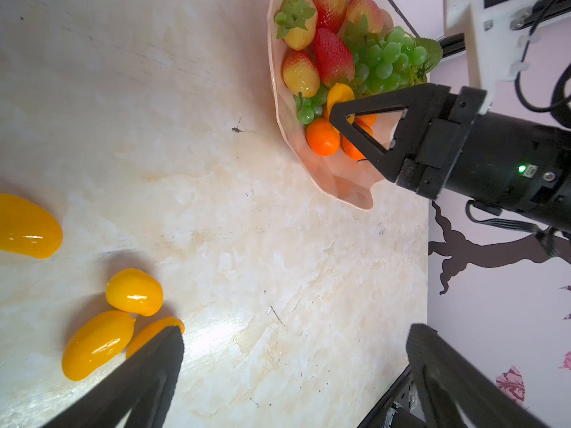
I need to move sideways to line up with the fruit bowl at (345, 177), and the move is 0.068 meters right.
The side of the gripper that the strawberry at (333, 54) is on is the right.
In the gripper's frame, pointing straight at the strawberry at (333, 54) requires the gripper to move up.
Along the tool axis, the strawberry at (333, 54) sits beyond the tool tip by 0.212 meters.
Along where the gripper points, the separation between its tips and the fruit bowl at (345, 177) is 0.222 meters.
